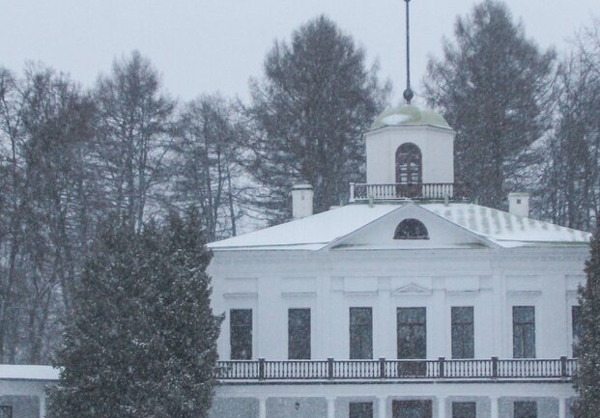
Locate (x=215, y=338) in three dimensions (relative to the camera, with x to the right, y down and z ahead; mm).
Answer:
(-2315, 3579, 39974)

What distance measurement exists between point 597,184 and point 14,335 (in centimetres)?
2180

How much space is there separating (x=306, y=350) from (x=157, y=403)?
20.6 ft

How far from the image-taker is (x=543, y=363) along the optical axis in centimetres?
4029

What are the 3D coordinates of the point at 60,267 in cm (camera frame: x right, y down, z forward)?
(-813, 201, 4970)

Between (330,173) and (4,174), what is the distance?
13662 mm

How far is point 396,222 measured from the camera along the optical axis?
4278 cm

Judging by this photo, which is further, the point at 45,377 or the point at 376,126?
the point at 376,126

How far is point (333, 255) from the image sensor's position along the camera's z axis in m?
42.6

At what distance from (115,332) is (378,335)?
829 cm

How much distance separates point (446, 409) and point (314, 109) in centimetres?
1904

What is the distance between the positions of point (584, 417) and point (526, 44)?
74.8ft

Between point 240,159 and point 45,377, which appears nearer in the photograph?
point 45,377

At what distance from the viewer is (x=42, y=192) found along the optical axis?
162 ft

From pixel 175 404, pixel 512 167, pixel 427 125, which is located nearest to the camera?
pixel 175 404

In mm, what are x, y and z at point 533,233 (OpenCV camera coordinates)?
(7093, 729, 43330)

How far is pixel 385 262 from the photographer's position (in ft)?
140

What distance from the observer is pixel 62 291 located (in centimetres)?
5212

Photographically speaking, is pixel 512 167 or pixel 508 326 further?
pixel 512 167

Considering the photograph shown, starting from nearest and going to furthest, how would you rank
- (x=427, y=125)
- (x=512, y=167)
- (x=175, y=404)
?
(x=175, y=404), (x=427, y=125), (x=512, y=167)

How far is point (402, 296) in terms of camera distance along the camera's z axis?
42689 millimetres

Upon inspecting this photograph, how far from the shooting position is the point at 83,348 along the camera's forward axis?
3857cm

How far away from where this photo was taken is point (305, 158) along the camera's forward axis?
2210 inches
